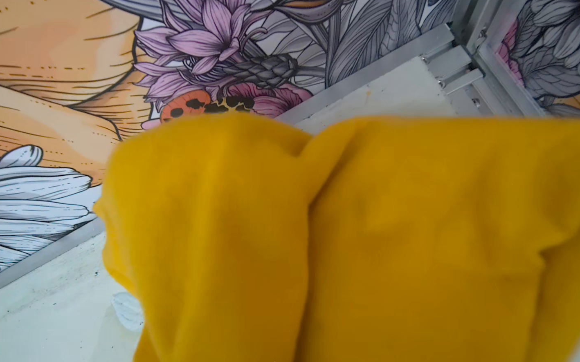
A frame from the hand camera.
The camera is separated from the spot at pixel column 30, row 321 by 30.4 cm.
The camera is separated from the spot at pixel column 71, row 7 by 16.7 cm.
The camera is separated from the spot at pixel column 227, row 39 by 22.4 cm.
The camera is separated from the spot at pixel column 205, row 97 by 26.3 cm.
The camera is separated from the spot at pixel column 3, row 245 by 32.0 cm.
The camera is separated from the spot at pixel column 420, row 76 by 27.7 cm.
